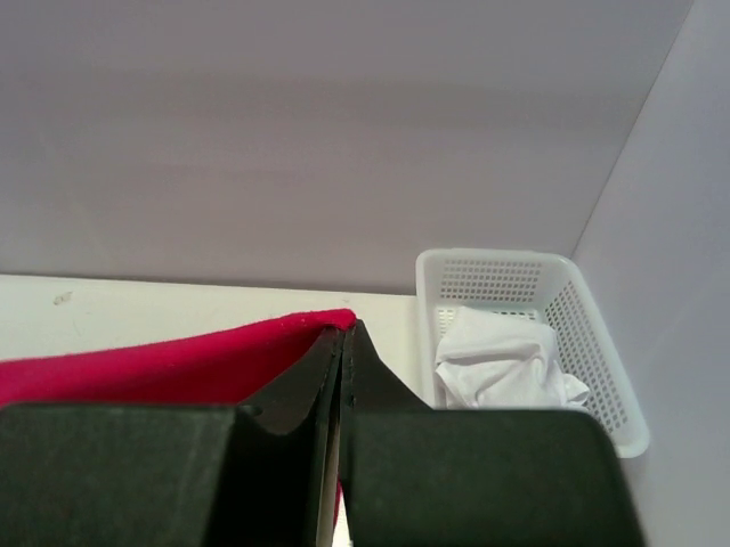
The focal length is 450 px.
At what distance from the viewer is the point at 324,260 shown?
778 millimetres

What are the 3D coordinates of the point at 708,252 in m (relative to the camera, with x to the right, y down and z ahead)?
(0.349, -0.028, 0.449)

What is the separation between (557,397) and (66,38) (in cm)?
75.9

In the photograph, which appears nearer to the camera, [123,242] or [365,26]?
[365,26]

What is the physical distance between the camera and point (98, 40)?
53.5cm

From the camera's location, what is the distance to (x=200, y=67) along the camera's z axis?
1.822 feet

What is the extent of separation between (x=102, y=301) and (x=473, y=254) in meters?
0.654

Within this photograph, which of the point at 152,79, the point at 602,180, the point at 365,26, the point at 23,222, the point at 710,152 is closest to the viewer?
the point at 710,152

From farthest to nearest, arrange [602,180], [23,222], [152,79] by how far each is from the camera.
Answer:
[23,222] > [602,180] > [152,79]

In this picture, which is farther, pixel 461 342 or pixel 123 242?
pixel 123 242

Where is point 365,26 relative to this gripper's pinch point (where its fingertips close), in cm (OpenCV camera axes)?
(0.7, -31.3, 36.8)

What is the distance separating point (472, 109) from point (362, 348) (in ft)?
1.796

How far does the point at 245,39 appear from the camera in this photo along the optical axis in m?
0.530

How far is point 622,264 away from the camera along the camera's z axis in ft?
1.975

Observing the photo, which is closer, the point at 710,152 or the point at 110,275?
the point at 710,152

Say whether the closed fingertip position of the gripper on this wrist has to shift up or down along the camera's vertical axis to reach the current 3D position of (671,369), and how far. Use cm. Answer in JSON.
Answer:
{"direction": "down", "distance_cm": 8.4}

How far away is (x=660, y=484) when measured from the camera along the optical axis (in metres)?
0.501

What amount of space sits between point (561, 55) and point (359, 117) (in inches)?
10.14

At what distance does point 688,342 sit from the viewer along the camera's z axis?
0.471 metres

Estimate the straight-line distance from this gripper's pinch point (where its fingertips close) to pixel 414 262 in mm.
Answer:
635

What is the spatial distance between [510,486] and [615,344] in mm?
668

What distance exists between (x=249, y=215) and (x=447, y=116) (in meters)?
0.341

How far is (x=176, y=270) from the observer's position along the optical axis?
0.809m

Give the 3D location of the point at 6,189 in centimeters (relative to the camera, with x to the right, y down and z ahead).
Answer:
(-56.5, -14.3, 69.5)

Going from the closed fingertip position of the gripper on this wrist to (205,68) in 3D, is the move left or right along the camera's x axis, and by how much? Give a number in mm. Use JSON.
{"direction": "left", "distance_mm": 194}

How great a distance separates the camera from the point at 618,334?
23.69 inches

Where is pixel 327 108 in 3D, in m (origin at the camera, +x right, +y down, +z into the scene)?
(-0.049, -0.227, 0.588)
